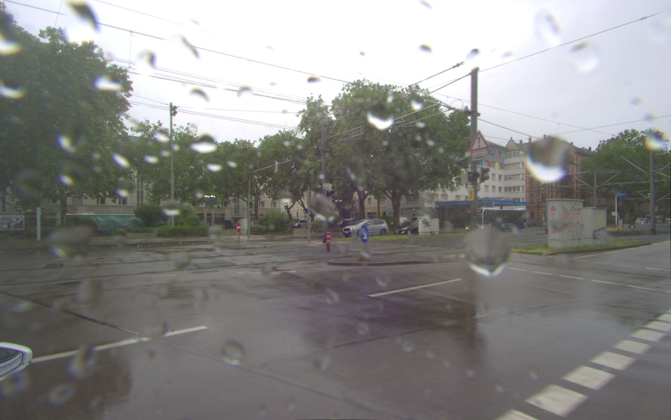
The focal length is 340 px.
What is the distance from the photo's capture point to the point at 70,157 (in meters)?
28.8

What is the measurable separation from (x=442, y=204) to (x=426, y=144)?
26975mm

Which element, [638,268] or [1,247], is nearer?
[638,268]

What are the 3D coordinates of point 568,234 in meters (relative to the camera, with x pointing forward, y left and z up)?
(14.77, -10.00, -0.76)

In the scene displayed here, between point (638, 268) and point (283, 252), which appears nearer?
point (638, 268)

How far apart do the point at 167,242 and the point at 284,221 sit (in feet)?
45.0

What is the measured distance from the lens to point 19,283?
7665mm

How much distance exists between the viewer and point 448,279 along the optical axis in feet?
27.3

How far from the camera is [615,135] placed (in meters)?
79.8

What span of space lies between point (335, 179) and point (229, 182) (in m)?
31.3

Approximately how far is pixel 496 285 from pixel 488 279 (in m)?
0.68

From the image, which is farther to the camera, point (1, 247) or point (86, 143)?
point (86, 143)

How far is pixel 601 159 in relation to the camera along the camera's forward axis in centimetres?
7663

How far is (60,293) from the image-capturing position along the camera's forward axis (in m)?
6.61

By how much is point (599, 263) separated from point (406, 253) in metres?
6.52

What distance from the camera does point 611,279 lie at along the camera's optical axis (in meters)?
8.65

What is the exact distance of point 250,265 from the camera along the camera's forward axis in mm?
10366

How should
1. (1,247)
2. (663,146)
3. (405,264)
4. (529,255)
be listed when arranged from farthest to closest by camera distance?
(663,146) → (1,247) → (529,255) → (405,264)

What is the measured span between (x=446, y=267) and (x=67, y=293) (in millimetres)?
9237

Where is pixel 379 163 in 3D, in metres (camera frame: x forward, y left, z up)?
(43.06, -5.51, 6.32)

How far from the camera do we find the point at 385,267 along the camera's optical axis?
397 inches

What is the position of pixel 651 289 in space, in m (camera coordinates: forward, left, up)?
(7.51, -6.91, -1.55)

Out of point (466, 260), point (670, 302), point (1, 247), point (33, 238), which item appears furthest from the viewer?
point (33, 238)
